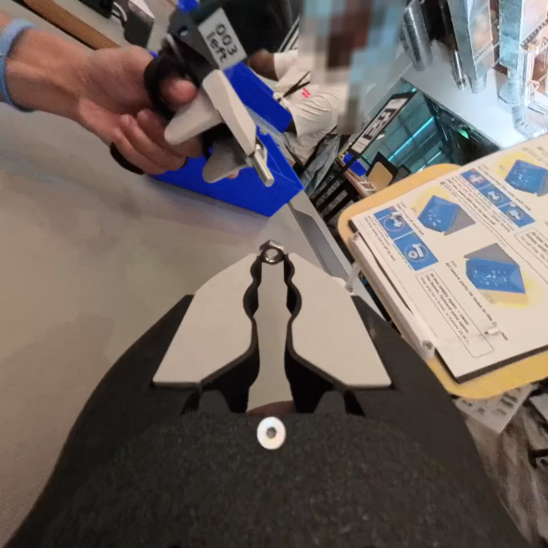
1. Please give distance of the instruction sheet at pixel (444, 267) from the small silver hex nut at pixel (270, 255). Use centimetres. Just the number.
32.9
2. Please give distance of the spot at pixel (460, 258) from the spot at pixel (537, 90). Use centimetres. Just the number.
541.1
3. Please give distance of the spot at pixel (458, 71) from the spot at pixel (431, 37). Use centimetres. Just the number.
113.9
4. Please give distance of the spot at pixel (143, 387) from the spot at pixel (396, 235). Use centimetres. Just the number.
41.3
